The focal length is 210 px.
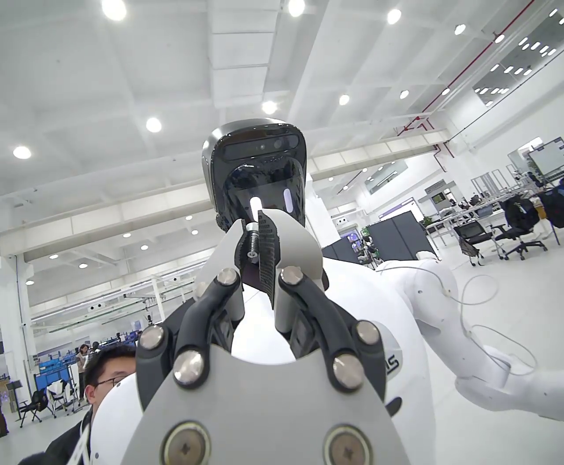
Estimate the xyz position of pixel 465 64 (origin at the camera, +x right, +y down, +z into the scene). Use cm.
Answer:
(451.3, -373.3, 442.7)

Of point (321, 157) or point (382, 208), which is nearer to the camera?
point (321, 157)

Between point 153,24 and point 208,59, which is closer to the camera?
point 153,24

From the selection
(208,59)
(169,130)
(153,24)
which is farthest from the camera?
(169,130)

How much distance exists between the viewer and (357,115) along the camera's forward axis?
4844 mm

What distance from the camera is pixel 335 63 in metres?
3.453

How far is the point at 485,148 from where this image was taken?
523.0cm

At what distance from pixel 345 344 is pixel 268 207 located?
0.848 ft

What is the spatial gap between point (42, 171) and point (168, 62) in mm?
2623

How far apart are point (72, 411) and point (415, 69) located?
9385 mm

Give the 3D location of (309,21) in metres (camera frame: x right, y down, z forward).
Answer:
(0.507, -2.797, 2.761)

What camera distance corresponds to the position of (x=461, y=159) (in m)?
5.928

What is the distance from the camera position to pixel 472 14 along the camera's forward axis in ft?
10.526

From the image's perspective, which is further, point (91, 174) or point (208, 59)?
point (91, 174)

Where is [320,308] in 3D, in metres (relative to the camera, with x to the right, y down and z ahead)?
(0.017, 0.030, 0.075)

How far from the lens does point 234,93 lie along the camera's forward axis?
3251 millimetres

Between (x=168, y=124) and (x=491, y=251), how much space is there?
19.471 feet

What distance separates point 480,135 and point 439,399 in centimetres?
685.7

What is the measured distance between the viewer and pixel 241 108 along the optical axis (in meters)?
3.573

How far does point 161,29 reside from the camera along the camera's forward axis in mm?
2241

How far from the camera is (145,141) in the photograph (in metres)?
3.407

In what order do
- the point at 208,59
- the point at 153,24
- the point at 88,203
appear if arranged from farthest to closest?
1. the point at 88,203
2. the point at 208,59
3. the point at 153,24

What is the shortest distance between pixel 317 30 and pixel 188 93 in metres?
2.040
